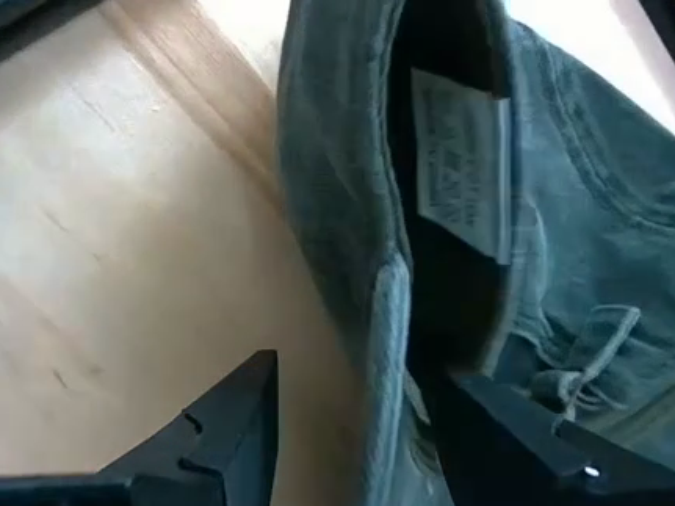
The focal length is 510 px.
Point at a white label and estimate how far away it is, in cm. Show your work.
Location: (461, 118)
Edges: (418, 166), (508, 166)
Apparent span = 508 - 418 = 90 px
True span ≈ 1.7 cm
Depth = focal length · true span / apparent span = 510 · 1.7 / 90 = 9.6 cm
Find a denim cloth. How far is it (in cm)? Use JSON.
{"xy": [652, 260], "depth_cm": 17.0}
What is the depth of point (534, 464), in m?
0.065
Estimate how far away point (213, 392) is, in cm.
8.3
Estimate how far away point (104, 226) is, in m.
0.131
